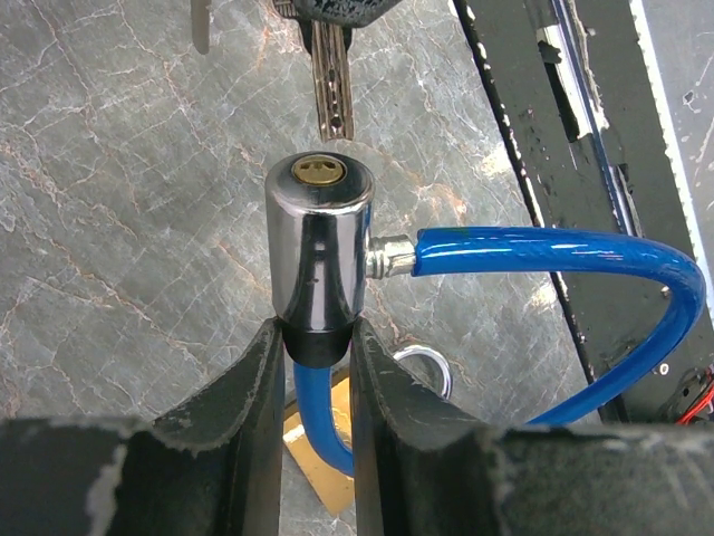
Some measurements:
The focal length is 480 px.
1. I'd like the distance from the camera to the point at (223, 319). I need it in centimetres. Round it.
23 cm
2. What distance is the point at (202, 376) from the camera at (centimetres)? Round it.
23 cm
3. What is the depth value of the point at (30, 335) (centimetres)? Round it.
20 cm
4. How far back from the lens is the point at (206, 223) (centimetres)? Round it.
22 cm
